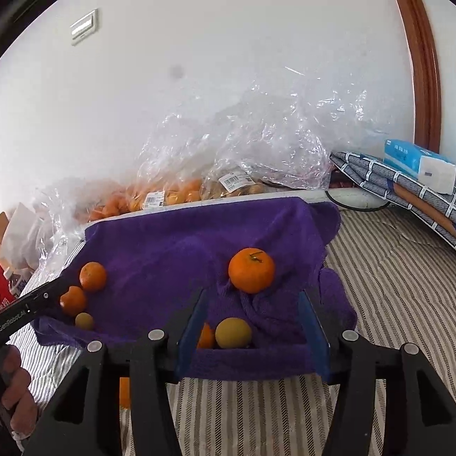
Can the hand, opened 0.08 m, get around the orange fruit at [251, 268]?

Yep.

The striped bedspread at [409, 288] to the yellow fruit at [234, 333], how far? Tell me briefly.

0.178 m

